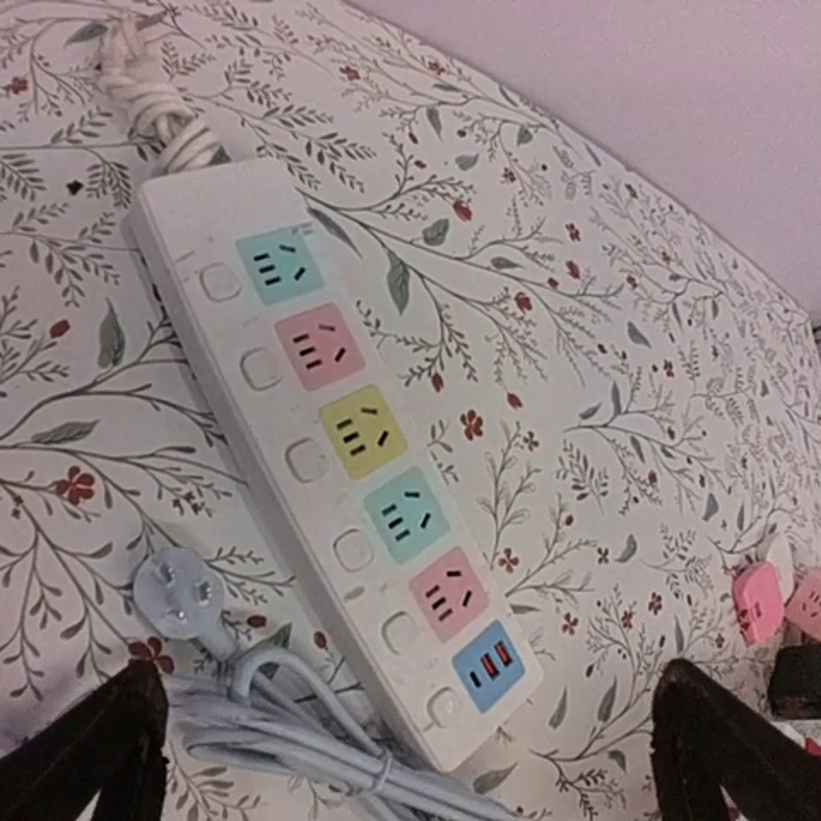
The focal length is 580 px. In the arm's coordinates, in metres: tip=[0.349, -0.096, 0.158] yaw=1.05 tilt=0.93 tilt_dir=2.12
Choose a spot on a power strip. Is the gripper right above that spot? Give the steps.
Power strip: pixel (363, 520)
Going straight down, the gripper lands at: (212, 641)
Offset right in the picture: about 0.058 m
Offset up in the picture: about 0.053 m
Picture right, in the arm's axes = (cos(yaw), sin(yaw)) = (cos(1.05), sin(1.05)) = (0.498, 0.867)
Picture up, in the arm's axes = (-sin(yaw), cos(yaw)) = (-0.867, 0.498)
Move = offset right * picture right + offset up * picture up = 0.058 * (0.498, 0.867) + 0.053 * (-0.867, 0.498) = (-0.017, 0.077) m
Goal = tip + move = (0.349, -0.096) + (-0.017, 0.077) = (0.332, -0.019) m
Length of the move = sqrt((-0.017)^2 + 0.077^2) = 0.079 m
Lined up (within 0.02 m)? 0.079 >= 0.02, so no
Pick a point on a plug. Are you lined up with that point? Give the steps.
Plug: pixel (177, 589)
Going straight down, the gripper lands at: (212, 641)
Offset right in the picture: about -0.015 m
Offset up in the picture: about 0.020 m
Picture right, in the arm's axes = (cos(yaw), sin(yaw)) = (cos(1.05), sin(1.05)) = (0.498, 0.867)
Picture up, in the arm's axes = (-sin(yaw), cos(yaw)) = (-0.867, 0.498)
Move = offset right * picture right + offset up * picture up = -0.015 * (0.498, 0.867) + 0.020 * (-0.867, 0.498) = (-0.025, -0.003) m
Goal = tip + move = (0.349, -0.096) + (-0.025, -0.003) = (0.324, -0.099) m
Length of the move = sqrt((-0.025)^2 + (-0.003)^2) = 0.025 m
Lined up (within 0.02 m)? 0.025 >= 0.02, so no
